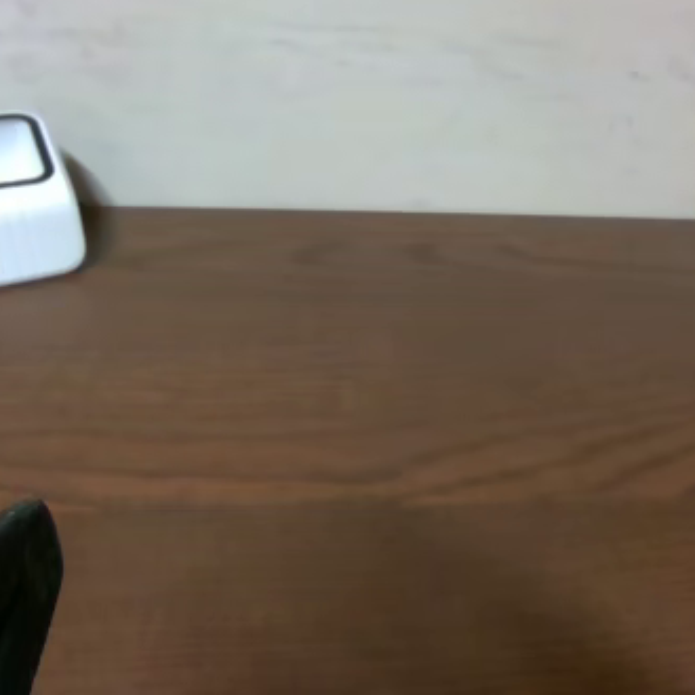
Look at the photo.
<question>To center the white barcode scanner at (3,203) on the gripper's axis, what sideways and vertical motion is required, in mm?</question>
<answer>Left: 259 mm, then down: 47 mm</answer>
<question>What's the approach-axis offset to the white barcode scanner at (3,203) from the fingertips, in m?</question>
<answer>0.359 m</answer>
